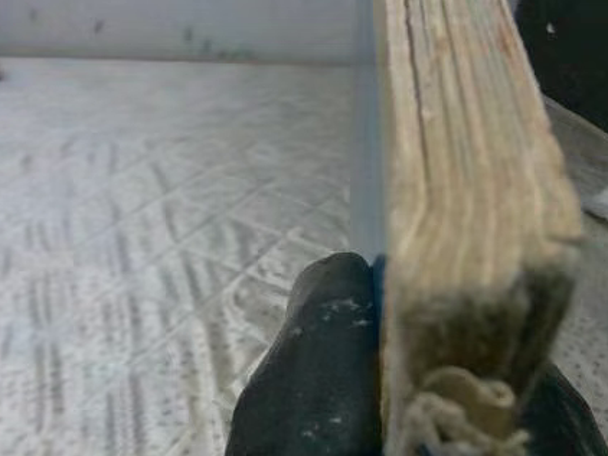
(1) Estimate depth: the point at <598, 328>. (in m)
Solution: about 0.687 m
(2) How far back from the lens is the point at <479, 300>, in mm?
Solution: about 59 mm
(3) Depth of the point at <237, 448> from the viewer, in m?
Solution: about 0.065 m
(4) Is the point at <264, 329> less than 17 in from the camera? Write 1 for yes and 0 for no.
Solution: 0
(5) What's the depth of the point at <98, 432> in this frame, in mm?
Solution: about 512 mm
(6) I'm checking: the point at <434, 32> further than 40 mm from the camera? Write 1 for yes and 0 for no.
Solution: 1
